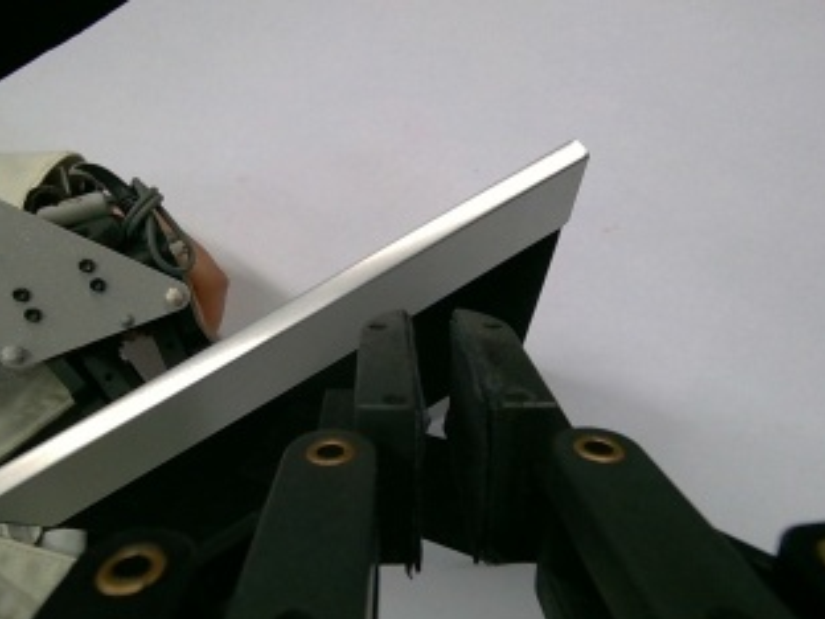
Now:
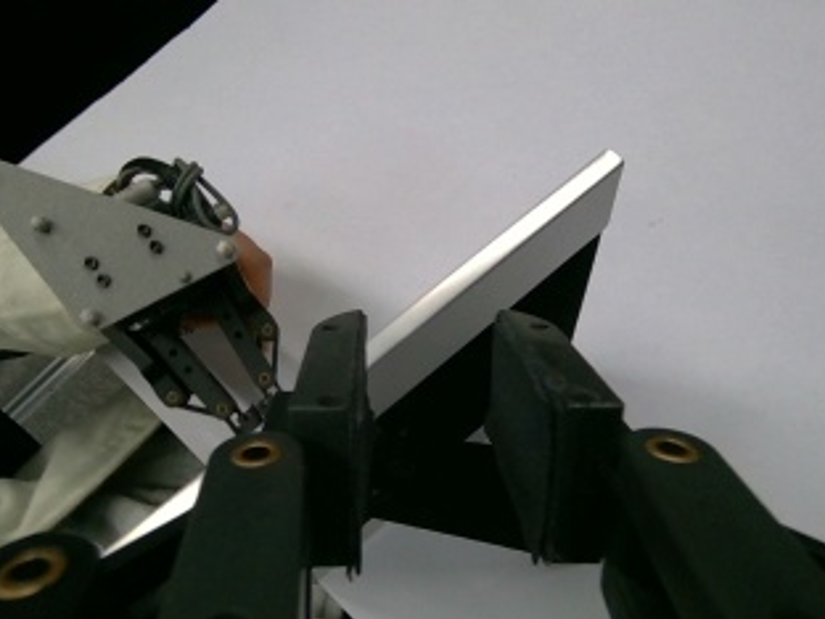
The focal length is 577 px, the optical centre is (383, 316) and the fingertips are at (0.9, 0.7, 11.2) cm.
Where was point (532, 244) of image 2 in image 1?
[480, 226]
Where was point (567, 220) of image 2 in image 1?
[522, 207]
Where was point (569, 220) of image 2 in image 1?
[526, 208]
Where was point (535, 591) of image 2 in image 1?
[473, 591]
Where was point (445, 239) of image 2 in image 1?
[399, 228]
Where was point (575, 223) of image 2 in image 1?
[532, 212]
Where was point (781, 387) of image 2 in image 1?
[717, 400]
